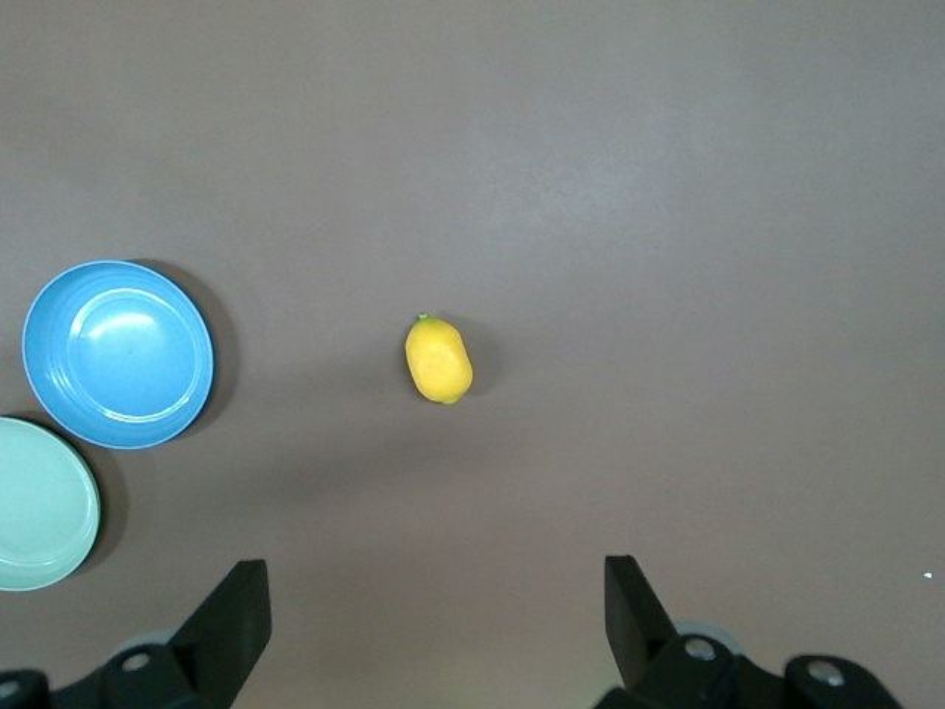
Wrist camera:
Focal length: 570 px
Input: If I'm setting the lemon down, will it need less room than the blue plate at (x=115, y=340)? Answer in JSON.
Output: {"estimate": "yes"}
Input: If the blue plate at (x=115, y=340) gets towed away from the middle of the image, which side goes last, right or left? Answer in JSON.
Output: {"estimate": "right"}
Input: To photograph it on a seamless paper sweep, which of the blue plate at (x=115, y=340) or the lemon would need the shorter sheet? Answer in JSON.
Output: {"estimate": "the lemon"}
